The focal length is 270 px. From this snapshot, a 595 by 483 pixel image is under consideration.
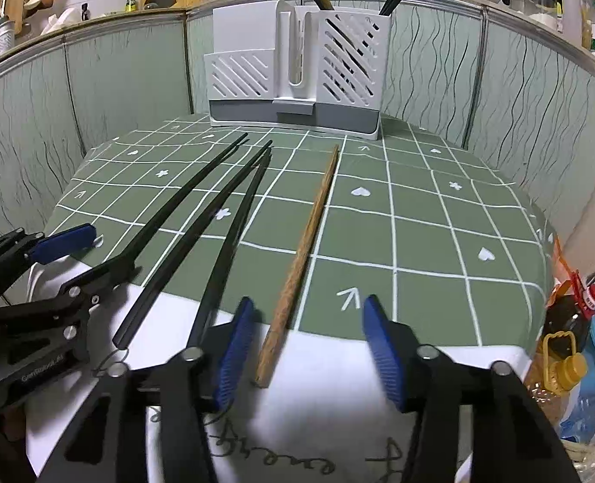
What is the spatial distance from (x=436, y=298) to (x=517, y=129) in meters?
0.591

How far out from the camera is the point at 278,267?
151 millimetres

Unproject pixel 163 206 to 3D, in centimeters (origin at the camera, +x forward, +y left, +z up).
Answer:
(19.5, 10.9, 2.8)

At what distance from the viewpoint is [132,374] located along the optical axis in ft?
0.216

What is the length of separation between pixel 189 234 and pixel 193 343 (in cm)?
8.2

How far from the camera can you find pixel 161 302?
129 mm

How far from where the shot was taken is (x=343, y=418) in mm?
87

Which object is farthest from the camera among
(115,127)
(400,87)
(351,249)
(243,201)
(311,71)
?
(115,127)

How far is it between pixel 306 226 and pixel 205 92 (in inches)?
33.81

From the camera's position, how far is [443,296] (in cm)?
13.2

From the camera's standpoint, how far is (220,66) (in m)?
0.287

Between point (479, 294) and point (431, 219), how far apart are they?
0.241 feet

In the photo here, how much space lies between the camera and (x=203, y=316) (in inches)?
4.86

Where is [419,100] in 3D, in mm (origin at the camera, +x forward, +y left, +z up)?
(517, -289, 338)

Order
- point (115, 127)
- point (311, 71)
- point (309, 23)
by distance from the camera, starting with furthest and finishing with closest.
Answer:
point (115, 127) > point (311, 71) > point (309, 23)

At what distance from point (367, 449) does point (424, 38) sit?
0.688 m

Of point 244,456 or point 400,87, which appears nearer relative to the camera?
point 244,456

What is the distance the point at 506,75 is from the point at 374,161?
0.482 meters

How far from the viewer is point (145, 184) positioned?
0.226 meters

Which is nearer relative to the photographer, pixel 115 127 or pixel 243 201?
pixel 243 201

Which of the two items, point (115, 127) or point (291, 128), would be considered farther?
point (115, 127)

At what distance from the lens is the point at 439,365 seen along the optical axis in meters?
0.068

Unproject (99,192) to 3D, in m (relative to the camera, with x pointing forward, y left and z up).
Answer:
(0.223, 0.214, 0.052)
